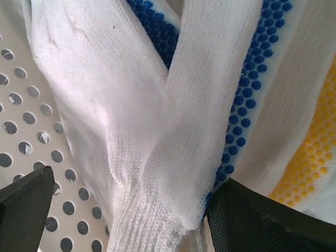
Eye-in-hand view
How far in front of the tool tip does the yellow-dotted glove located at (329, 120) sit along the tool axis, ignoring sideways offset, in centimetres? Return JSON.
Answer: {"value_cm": 1.4}
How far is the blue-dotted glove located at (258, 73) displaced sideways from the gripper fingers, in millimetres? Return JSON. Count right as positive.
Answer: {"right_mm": 44}
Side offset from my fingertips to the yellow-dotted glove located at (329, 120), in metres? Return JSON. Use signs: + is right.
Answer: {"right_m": 0.093}
